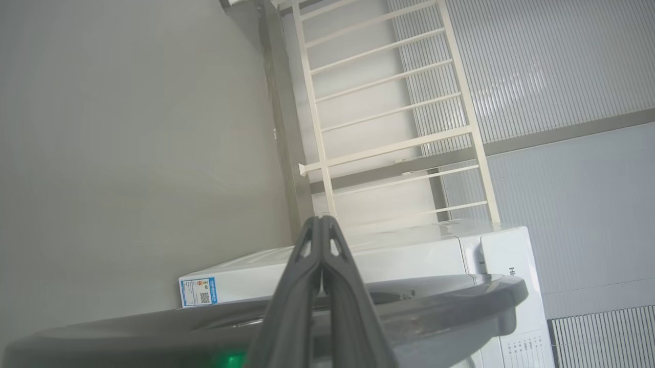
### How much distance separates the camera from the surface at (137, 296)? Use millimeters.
520

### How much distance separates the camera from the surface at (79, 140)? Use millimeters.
479

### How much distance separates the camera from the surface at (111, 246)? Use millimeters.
494

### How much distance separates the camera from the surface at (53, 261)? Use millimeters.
398

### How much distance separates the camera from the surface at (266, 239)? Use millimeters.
1054

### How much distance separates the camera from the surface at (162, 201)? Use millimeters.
633

